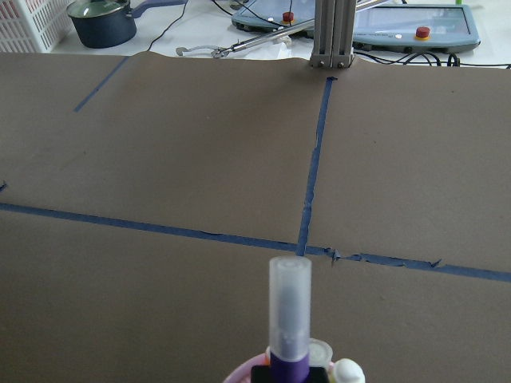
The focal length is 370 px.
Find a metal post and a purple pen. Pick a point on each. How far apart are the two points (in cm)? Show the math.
Metal post: pixel (331, 33), depth ~ 57.8 cm
Purple pen: pixel (289, 320), depth ~ 13.9 cm
Gap across the image ~ 31.4 cm
Depth gap = 57.8 - 13.9 = 43.9 cm
Total distance = sqrt(gap across the image**2 + depth gap**2) = sqrt(31.4**2 + 43.9**2) = 54.0 cm
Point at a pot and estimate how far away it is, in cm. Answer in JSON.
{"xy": [100, 19], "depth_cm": 95.4}
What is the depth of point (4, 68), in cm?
73.3
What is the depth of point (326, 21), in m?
0.568
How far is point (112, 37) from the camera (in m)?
0.995
